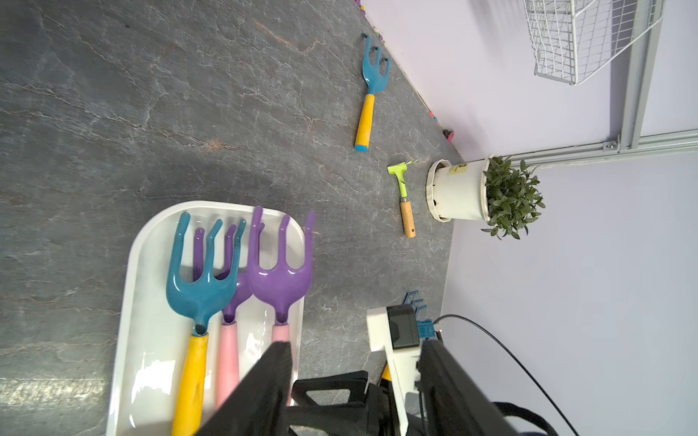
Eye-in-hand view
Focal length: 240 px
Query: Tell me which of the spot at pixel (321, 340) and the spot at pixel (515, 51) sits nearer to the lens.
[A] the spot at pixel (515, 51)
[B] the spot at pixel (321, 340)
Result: [B]
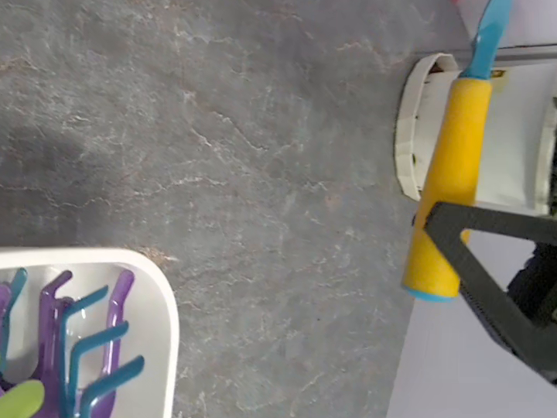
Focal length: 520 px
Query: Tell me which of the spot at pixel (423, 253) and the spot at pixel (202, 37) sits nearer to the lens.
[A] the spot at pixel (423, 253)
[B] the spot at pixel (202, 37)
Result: [A]
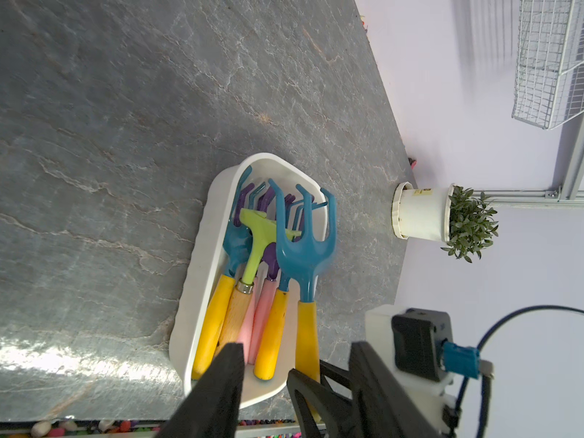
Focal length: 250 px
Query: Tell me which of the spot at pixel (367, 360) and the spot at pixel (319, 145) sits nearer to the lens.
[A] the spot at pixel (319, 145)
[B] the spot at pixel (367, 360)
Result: [B]
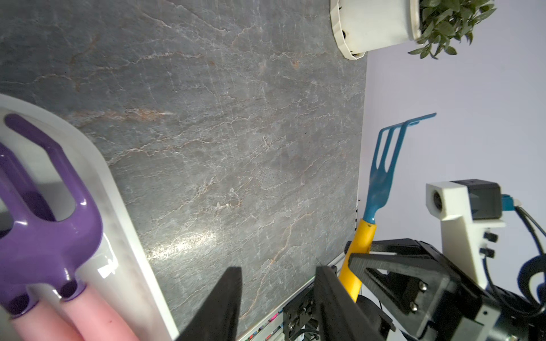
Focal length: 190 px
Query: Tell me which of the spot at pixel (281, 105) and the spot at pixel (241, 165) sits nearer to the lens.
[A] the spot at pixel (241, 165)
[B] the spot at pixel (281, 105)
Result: [A]
